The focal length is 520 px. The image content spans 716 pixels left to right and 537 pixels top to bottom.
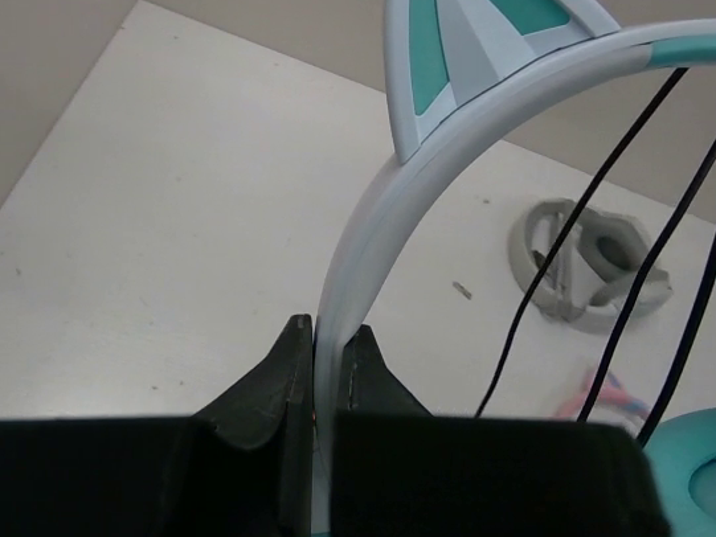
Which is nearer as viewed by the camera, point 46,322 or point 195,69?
point 46,322

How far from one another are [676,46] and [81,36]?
0.665 m

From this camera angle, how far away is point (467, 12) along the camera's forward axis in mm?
105

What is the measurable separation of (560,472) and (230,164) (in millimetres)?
668

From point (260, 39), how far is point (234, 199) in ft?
0.929

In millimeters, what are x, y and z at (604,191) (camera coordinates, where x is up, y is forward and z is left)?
(132, 884, -419)

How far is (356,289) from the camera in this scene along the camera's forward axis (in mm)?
118

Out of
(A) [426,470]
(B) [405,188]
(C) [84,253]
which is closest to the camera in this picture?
(A) [426,470]

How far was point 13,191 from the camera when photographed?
1.813 ft

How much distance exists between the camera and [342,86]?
0.791m

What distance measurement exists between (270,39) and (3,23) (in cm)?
39.1

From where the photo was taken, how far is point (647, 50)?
107mm

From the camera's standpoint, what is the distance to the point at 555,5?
4.18 inches

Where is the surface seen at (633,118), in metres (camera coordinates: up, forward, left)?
(0.225, 0.778, -0.413)

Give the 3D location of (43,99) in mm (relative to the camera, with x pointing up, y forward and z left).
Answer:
(182, 553, 339)

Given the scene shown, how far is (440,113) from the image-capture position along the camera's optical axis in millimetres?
110

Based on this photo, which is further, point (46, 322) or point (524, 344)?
point (524, 344)

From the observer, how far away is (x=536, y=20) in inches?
4.20

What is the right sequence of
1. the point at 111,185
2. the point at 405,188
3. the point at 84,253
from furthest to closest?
the point at 111,185 → the point at 84,253 → the point at 405,188

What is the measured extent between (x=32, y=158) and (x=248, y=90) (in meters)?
0.289

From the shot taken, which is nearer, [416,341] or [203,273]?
[203,273]

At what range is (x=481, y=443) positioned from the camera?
0.112 ft
